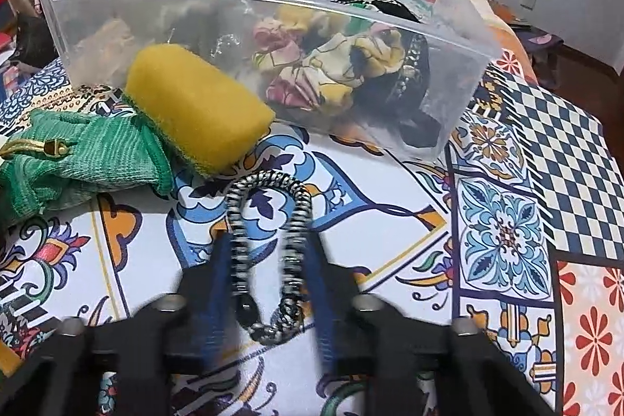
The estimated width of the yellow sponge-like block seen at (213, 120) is 4 cm.
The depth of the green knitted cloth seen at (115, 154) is 13 cm.
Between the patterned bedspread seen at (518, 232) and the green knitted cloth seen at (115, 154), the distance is 20 cm.
